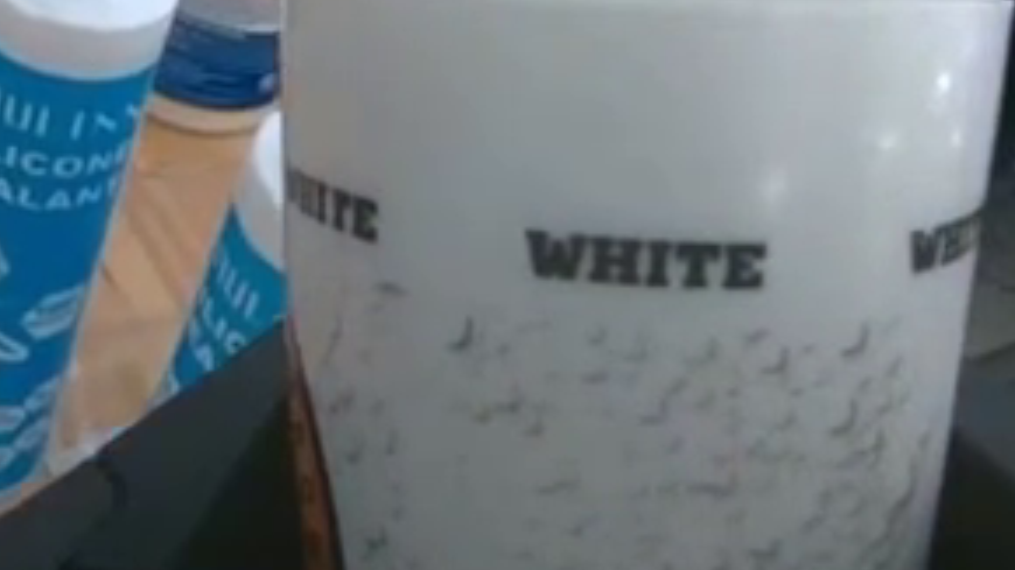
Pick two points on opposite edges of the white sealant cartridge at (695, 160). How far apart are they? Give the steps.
Actual size ≈ 4.4 cm
Edge pixels: (288, 160), (988, 160)
Apparent size = 988 − 288 = 700 px
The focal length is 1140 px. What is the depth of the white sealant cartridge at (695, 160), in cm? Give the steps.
Depth = focal length × actual size / apparent size = 1140 × 4.4 / 700 = 7.2 cm
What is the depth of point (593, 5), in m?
0.060
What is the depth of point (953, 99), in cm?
6.5
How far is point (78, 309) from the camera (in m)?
0.338
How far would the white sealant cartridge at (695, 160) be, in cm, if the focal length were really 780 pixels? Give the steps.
Depth = focal length × actual size / apparent size = 780 × 4.4 / 700 = 4.9 cm
